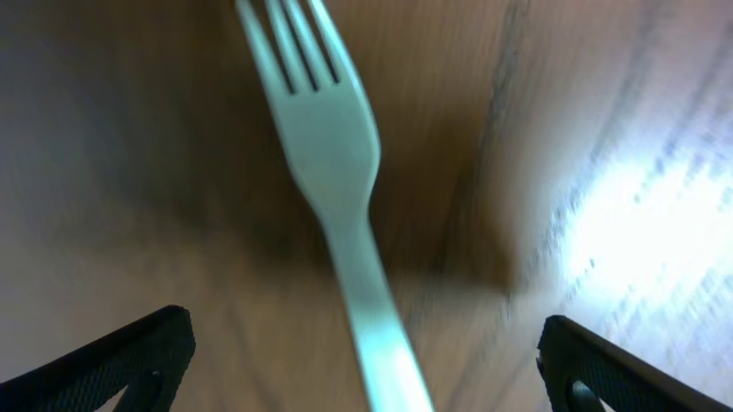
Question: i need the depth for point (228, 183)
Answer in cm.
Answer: 11.6 cm

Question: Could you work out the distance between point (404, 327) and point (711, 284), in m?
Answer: 0.085 m

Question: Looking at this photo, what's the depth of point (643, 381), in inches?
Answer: 2.5 in

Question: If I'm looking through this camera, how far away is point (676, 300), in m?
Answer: 0.101 m

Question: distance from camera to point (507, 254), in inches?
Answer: 4.2 in

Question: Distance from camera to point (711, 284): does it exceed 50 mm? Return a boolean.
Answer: True

